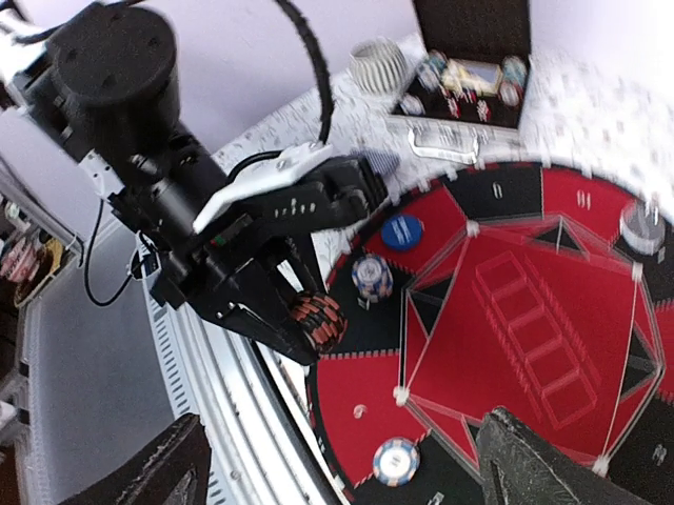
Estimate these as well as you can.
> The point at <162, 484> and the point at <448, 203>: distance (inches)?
16.4 inches.
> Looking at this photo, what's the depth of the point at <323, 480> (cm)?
29.9 centimeters.
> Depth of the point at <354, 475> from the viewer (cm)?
29.0 centimeters.
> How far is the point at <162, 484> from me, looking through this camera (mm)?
67 millimeters.
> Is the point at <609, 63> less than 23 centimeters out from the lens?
No.
